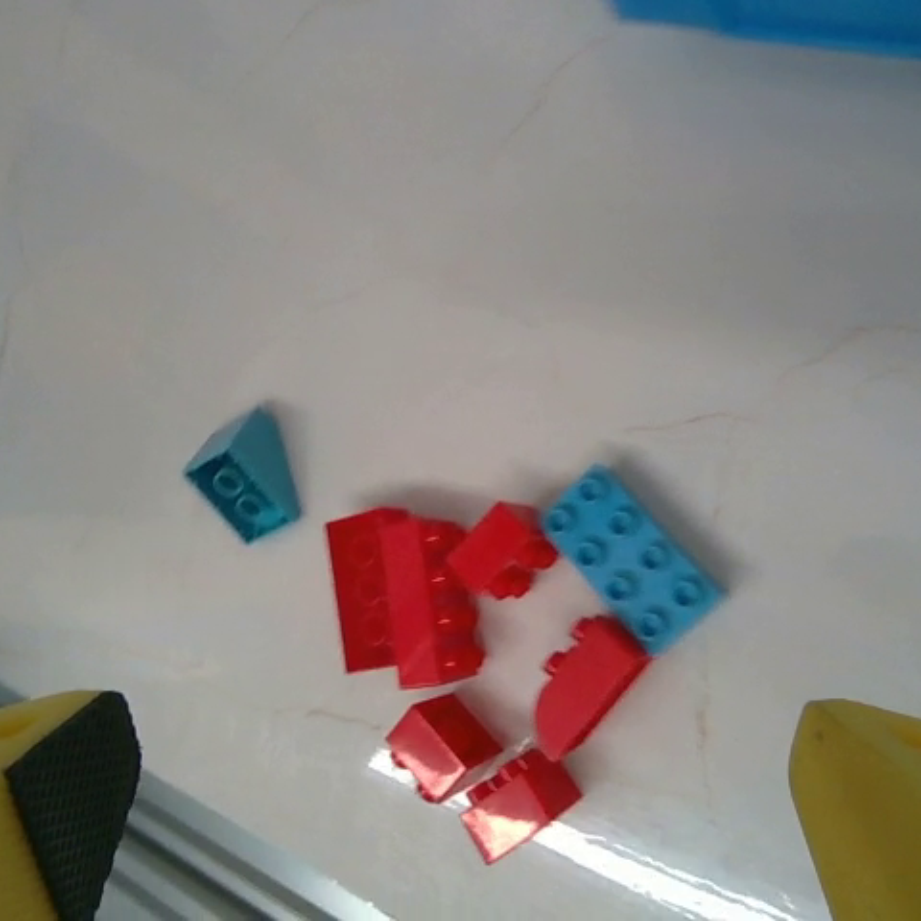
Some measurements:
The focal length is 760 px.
[request] Relative to the gripper, is the loose red bricks on the left?
[reply] Yes.
[request] whats the distance gripper tips -> the light-blue brick
[reply] Approx. 17.8 cm.
[request] How far should the end effector advance along its axis to be level with the loose red bricks?
[reply] Approx. 16.4 cm.
